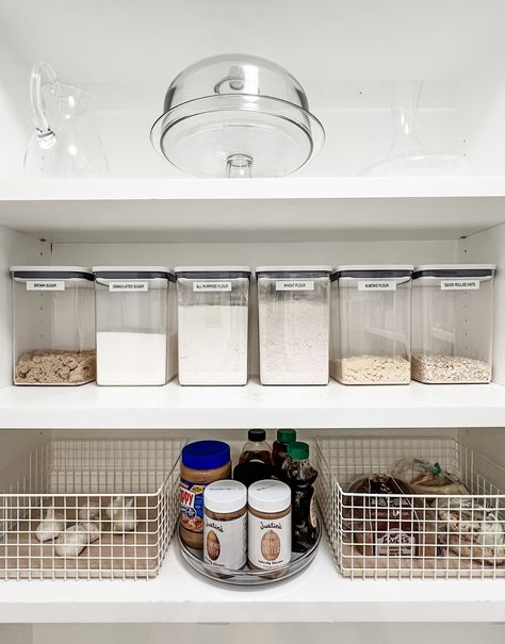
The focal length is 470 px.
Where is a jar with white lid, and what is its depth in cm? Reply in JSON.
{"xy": [53, 325], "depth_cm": 97.4}
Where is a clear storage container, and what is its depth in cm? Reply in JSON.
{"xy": [135, 325], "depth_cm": 91.7}
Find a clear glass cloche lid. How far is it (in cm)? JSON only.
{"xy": [237, 120], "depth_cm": 84.8}
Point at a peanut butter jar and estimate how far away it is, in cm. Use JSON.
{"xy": [196, 482], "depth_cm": 86.9}
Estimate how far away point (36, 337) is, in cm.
97.4
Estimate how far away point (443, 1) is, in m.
0.858
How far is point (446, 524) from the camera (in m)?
0.872
